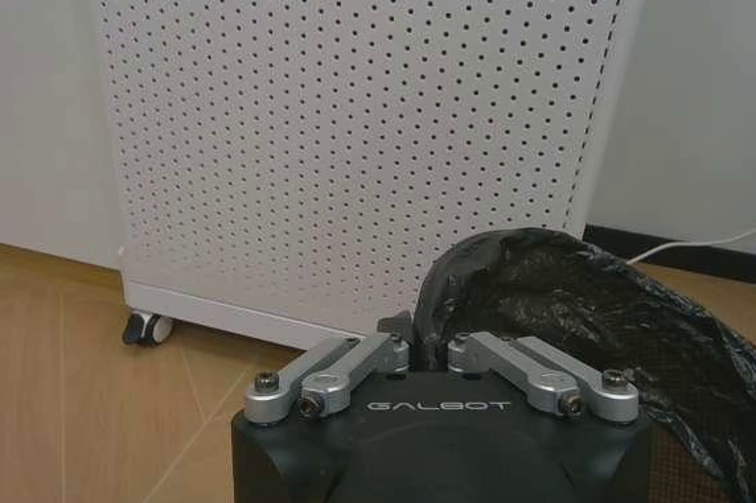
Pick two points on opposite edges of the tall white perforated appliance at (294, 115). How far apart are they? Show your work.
Real span ≈ 51.7 cm
Opposite edges: (110, 115), (609, 115)
Apparent span = 609 - 110 = 499 px
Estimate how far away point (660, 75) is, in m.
0.903
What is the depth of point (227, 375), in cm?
65.5
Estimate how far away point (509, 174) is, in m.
0.489
